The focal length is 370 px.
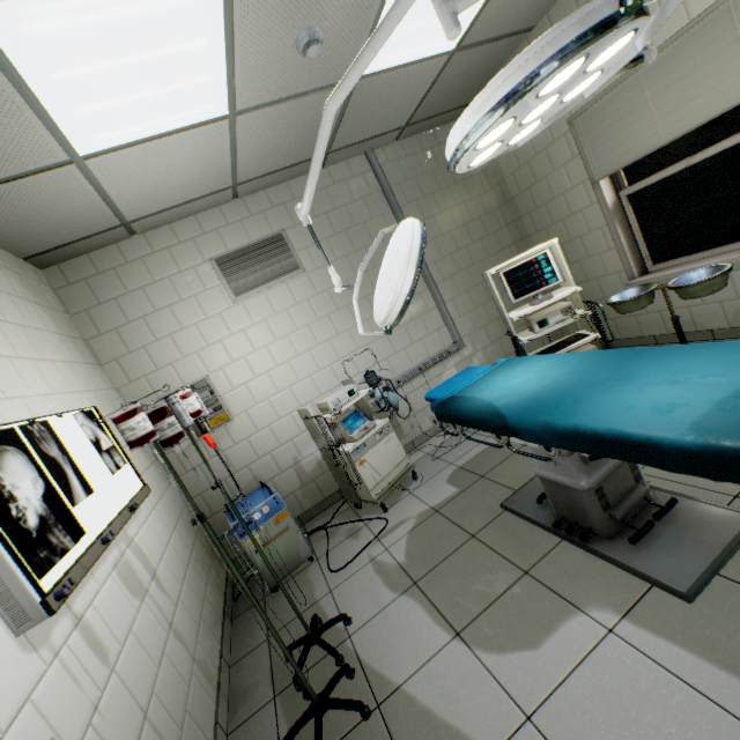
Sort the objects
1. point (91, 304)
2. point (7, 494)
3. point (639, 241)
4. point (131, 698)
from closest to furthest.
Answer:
point (7, 494), point (131, 698), point (91, 304), point (639, 241)

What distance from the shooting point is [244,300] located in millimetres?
3787

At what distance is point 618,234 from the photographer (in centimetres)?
368

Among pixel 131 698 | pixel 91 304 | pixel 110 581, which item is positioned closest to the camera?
pixel 131 698

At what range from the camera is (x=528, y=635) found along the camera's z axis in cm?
174

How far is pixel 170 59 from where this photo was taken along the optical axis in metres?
1.91

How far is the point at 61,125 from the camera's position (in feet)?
6.47

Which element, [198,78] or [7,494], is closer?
[7,494]

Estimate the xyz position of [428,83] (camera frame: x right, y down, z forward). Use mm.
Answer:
(543, -2662, 3441)

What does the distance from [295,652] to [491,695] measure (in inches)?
51.1

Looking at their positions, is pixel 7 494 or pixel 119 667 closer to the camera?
pixel 7 494

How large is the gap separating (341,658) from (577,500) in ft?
5.17

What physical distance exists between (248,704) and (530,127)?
3.19 m

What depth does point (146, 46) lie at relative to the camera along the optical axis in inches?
70.4

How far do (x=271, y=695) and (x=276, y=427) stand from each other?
2201mm

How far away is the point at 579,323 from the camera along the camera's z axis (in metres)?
3.30

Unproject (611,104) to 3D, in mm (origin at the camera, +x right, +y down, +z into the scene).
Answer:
(2083, -2293, 3197)

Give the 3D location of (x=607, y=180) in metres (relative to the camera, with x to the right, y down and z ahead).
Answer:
(2.32, -1.85, 3.62)

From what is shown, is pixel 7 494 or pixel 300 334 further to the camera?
pixel 300 334

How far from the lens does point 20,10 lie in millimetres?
1412

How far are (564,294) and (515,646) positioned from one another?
243 cm

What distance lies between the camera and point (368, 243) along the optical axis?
167 inches

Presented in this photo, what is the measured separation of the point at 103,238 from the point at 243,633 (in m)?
3.44
